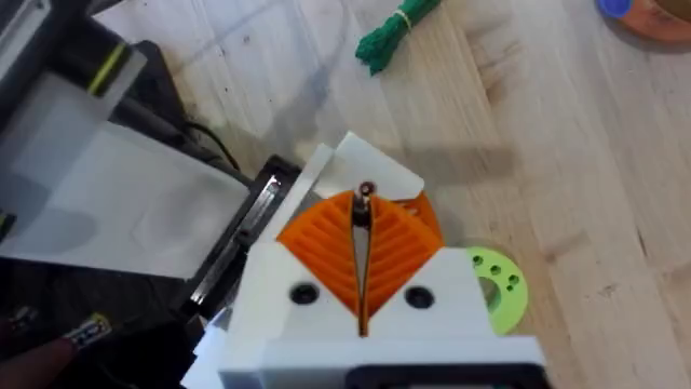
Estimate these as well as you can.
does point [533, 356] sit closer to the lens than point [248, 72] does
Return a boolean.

True

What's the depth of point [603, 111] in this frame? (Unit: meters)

0.371 m.

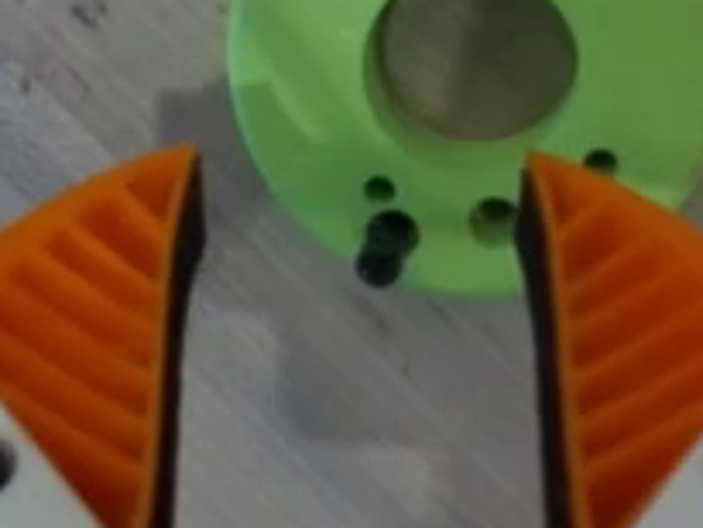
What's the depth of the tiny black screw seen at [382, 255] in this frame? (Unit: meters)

0.241 m.

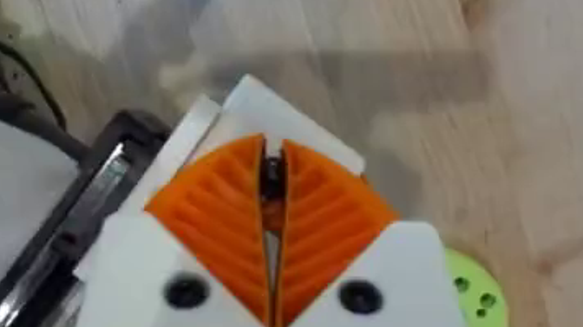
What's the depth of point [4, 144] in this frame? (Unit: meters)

0.165 m.

